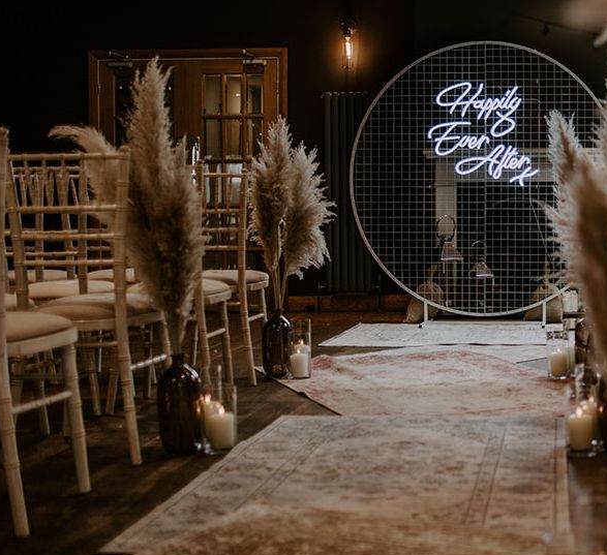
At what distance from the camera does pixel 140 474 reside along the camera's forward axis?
315 cm

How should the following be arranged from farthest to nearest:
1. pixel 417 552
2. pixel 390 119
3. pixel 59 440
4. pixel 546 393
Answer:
1. pixel 390 119
2. pixel 546 393
3. pixel 59 440
4. pixel 417 552

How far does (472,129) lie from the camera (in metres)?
7.53

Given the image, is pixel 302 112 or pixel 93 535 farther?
pixel 302 112

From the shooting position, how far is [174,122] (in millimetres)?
8488

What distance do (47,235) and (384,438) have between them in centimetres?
137

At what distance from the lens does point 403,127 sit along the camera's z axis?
26.0 ft

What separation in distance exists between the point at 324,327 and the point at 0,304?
16.5ft

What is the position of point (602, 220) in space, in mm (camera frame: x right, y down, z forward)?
(406, -77, 1344)

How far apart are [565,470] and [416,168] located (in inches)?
198

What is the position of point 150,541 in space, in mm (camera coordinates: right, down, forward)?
(-371, 639, 2425)

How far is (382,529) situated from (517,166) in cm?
524

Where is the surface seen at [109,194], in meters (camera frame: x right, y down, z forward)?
(-0.64, -0.27, 3.30)

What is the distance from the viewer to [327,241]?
8.25 m

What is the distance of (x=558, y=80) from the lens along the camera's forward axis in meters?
7.33

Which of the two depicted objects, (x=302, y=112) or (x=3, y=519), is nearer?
(x=3, y=519)

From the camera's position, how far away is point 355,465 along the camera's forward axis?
3151 millimetres

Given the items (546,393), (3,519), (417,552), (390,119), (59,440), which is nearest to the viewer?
(417,552)

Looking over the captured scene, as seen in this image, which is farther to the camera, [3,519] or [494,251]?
[494,251]

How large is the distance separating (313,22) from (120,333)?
18.7 feet

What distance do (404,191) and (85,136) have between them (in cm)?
485

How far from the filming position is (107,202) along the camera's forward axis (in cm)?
331

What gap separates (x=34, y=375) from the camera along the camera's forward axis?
131 inches
